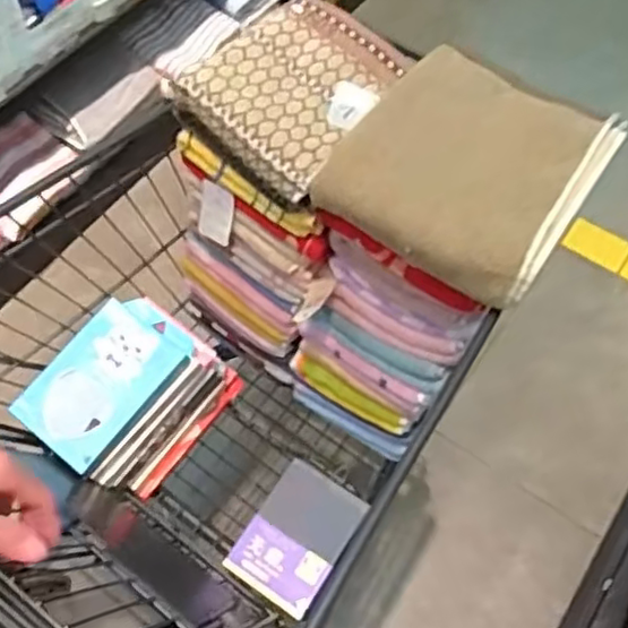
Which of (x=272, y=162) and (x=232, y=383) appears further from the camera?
(x=232, y=383)

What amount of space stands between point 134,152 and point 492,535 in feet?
3.473

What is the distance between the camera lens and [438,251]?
626 millimetres

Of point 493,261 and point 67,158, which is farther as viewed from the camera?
point 67,158

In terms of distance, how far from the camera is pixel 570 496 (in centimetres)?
136.0

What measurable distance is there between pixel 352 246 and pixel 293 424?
0.326 m

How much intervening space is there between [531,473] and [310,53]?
955 mm

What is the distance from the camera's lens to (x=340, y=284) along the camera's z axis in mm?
776

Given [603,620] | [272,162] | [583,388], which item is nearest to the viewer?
[272,162]

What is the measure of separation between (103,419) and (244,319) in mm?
226

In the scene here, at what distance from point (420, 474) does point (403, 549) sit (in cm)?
15.9

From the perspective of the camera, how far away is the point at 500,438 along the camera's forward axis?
4.707 feet

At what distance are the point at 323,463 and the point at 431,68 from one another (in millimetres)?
507

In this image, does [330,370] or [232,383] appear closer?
[330,370]

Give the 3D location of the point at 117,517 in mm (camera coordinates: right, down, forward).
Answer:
(-241, 250, 867)

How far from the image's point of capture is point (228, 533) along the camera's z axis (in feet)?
3.037

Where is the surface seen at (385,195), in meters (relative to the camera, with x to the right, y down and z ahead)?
(0.061, -0.102, 0.633)

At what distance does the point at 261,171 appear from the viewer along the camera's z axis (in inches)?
27.10

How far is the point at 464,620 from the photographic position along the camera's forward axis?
1.277m

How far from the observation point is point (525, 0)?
218.9 centimetres

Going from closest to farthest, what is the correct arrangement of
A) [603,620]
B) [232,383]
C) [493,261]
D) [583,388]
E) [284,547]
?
1. [493,261]
2. [284,547]
3. [232,383]
4. [603,620]
5. [583,388]

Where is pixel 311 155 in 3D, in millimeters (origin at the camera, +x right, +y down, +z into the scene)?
(-3, -148, 684)

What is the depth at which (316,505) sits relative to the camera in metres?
0.866
